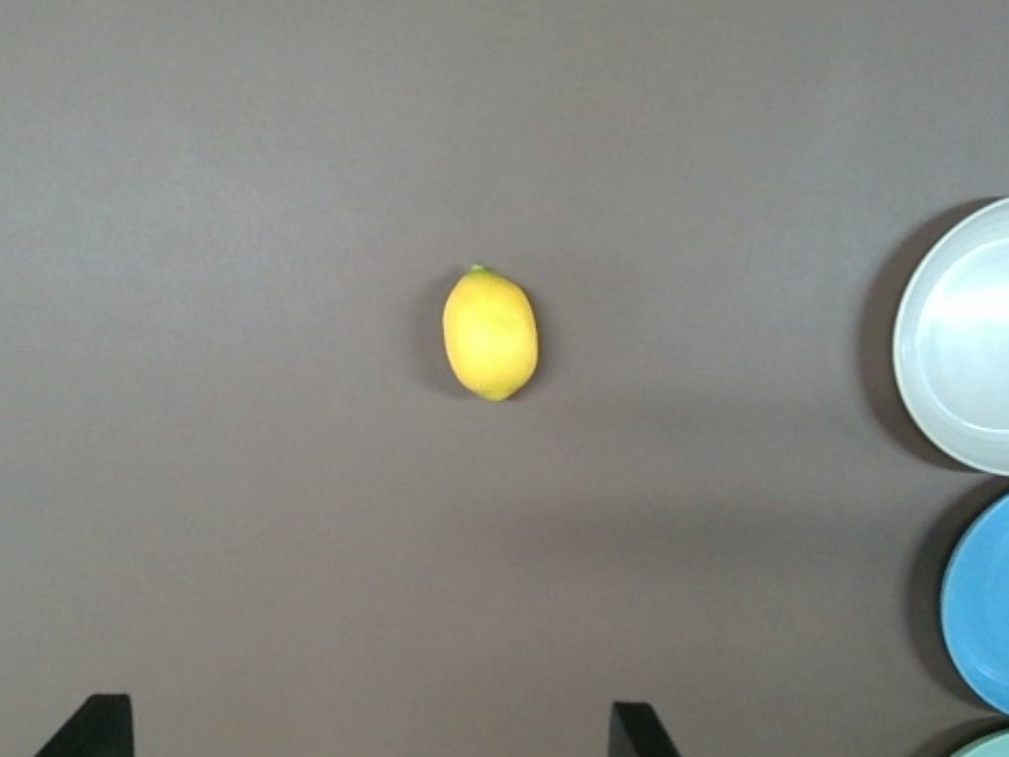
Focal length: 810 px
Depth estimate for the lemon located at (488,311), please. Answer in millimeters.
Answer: 527 millimeters
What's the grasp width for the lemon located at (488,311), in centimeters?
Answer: 6.1 centimeters
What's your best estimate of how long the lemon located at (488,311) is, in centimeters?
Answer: 8.7 centimeters
